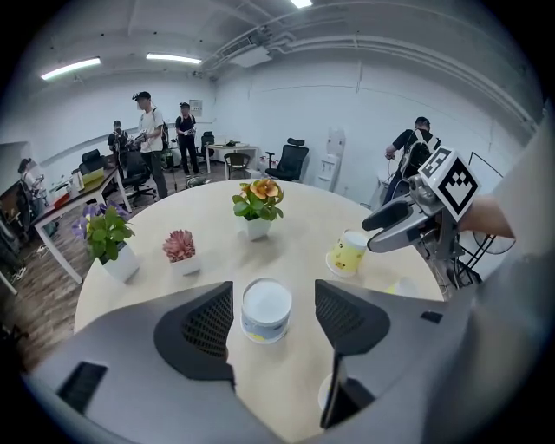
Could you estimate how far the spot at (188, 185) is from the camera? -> 201.7 centimetres.
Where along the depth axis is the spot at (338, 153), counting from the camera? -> 196.2 centimetres.
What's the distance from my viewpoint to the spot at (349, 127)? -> 179.2 centimetres.
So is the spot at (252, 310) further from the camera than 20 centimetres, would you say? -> Nope.
